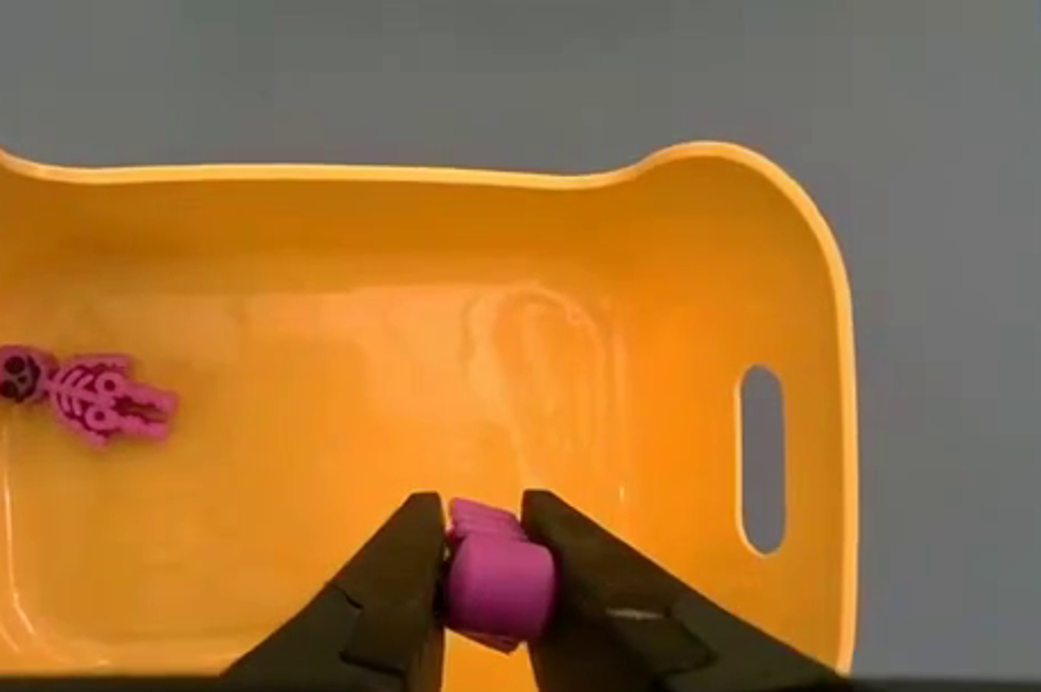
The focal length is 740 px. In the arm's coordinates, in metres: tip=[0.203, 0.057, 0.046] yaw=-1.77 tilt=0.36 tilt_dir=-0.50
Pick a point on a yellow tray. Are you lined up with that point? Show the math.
Yellow tray: pixel (460, 331)
Where the gripper would land: (485, 532)
Error right in the image ~ 0.005 m, after correcting for the viewing angle (in raw pixels, the point is left of the landing spot)
Error up in the image ~ 0.035 m
Image right, in the arm's axes = (cos(yaw), sin(yaw)) = (cos(-1.77), sin(-1.77)) = (-0.198, -0.980)
Image up, in the arm's axes = (-sin(yaw), cos(yaw)) = (0.980, -0.198)
Move = error right * image right + error up * image up = 0.005 * (-0.198, -0.980) + 0.035 * (0.980, -0.198) = (0.033, -0.012) m
Target = tip + move = (0.203, 0.057) + (0.033, -0.012) = (0.236, 0.045) m
Length of the move = sqrt(0.033**2 + (-0.012)**2) = 0.035 m
Lined up (within 0.02 m)? 0.035 >= 0.02, so no
